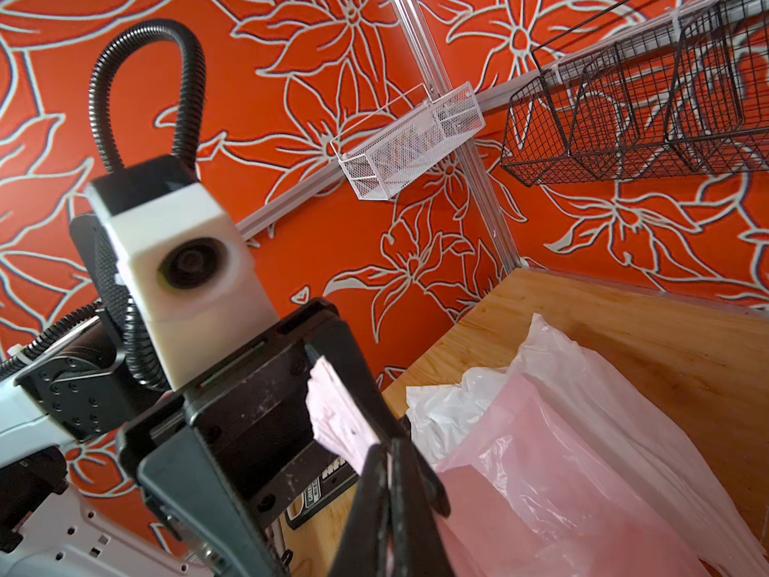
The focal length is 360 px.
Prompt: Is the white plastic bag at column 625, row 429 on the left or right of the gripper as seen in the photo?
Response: right

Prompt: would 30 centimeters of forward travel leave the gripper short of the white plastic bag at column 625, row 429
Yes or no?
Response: no

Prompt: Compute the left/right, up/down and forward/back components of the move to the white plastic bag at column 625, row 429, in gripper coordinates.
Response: 27.3 centimeters to the right, 26.9 centimeters down, 23.4 centimeters forward

